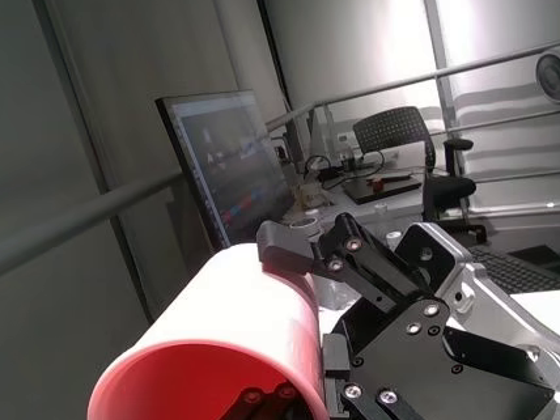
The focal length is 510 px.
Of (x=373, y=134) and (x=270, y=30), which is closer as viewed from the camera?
(x=373, y=134)

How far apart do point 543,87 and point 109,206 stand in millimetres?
2346

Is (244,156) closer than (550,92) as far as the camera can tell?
Yes

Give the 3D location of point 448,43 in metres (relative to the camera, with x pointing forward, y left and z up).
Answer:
(2.885, -0.958, 0.947)

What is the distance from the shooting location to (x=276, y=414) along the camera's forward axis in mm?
144

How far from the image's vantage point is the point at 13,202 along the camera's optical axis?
41.93 inches

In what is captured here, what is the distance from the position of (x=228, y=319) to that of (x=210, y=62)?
2.239m

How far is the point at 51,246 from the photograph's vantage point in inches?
33.40

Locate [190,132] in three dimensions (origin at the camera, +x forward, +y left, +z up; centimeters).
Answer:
(108.0, 18.8, 16.2)

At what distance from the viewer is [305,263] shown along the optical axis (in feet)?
0.670

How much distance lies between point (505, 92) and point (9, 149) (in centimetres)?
262.6

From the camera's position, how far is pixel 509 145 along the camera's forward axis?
2950 mm

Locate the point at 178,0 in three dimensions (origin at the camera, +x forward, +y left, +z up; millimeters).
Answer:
(2053, 407, 842)

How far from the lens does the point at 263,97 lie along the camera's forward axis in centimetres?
295.1

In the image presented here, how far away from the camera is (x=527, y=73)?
2798mm

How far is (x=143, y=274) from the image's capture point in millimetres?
1395

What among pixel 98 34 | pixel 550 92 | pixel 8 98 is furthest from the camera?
pixel 550 92

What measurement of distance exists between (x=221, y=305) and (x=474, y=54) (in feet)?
10.028

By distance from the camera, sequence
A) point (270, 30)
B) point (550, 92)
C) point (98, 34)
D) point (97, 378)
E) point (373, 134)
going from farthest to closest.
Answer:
point (270, 30)
point (373, 134)
point (550, 92)
point (98, 34)
point (97, 378)

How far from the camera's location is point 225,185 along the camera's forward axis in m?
1.189

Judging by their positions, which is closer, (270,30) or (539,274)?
(539,274)

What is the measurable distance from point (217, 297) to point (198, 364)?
0.051 m

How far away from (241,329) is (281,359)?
14 mm
